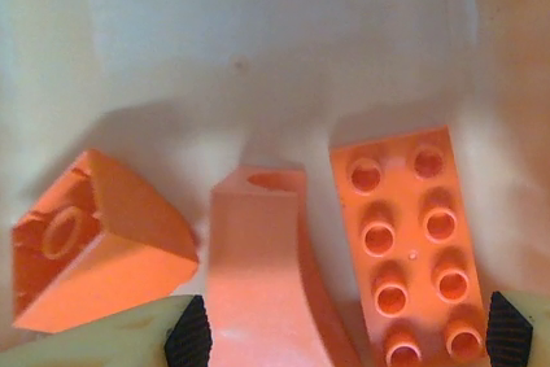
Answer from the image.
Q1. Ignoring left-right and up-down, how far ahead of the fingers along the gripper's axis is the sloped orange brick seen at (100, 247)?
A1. Roughly 2.1 cm.

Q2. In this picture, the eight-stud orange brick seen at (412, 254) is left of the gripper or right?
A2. Right.

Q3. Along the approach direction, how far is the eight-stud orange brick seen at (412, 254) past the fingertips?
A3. Roughly 3.4 cm.

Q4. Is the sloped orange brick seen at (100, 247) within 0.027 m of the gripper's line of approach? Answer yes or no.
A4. No.

